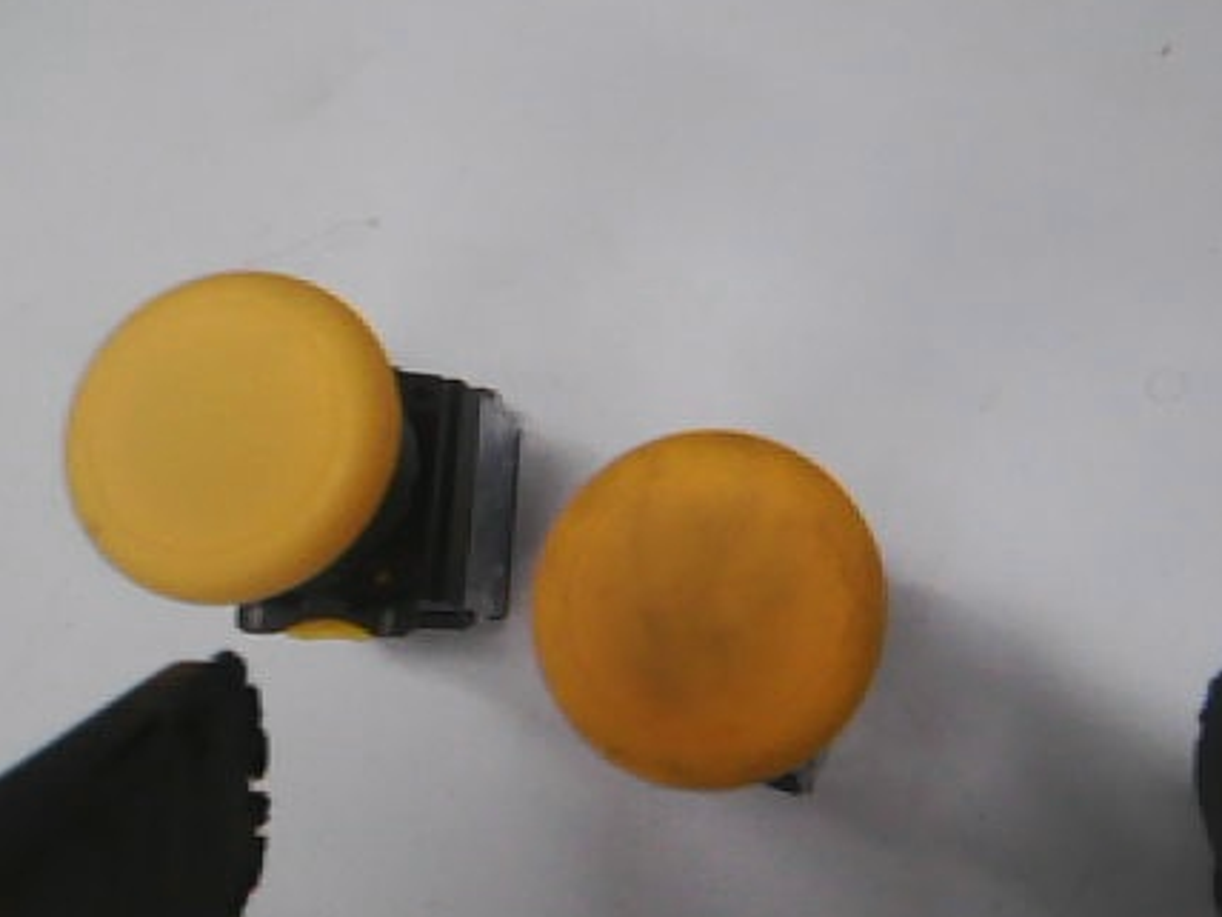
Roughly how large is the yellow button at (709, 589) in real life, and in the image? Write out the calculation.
Physical size ≈ 3.8 cm
Edge pixels: (709, 432), (709, 787)
Size in pixels = 787 - 432 = 355 px
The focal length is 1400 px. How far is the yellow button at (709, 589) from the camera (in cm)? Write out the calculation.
Depth = focal length × physical size / size in pixels = 1400 × 3.8 / 355 = 15.0 cm
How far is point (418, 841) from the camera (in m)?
0.218
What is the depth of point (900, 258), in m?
0.233
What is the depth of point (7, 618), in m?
0.232
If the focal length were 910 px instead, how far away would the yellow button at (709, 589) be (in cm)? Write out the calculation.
Depth = focal length × physical size / size in pixels = 910 × 3.8 / 355 = 9.7 cm
